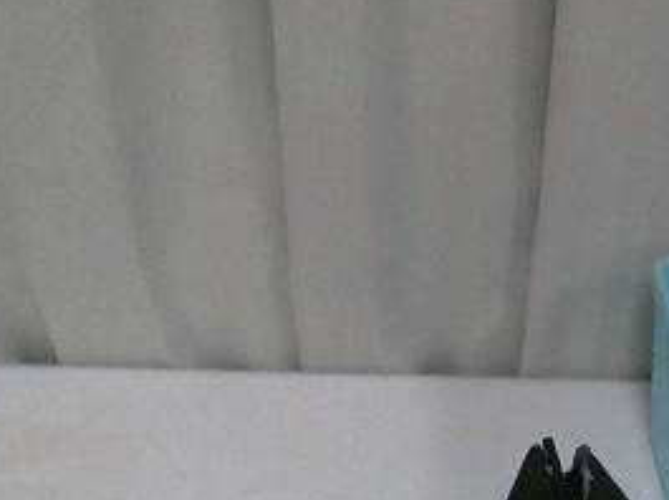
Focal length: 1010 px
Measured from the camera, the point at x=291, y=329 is 53.4 cm away.
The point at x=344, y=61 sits 42.2 cm from the camera.
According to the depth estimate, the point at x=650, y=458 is 48.2 cm from the camera.
